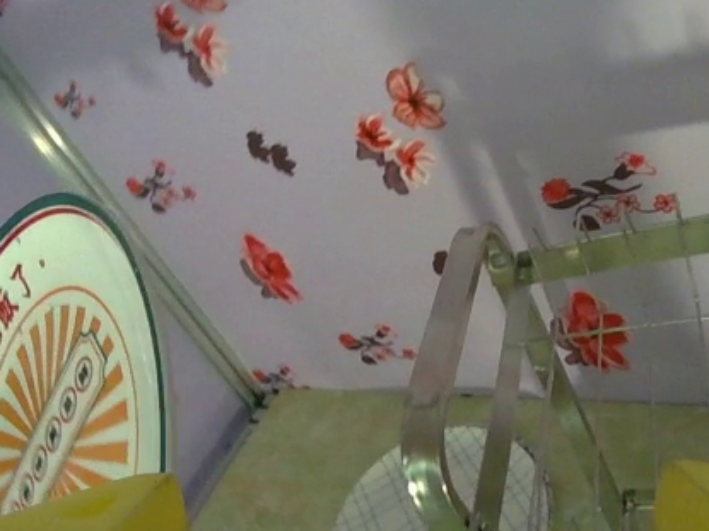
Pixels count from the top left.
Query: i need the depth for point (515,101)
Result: 22.4 in
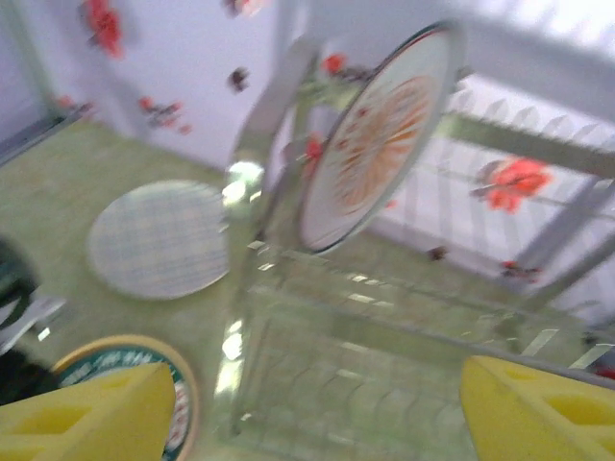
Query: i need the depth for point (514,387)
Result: 2.8 in
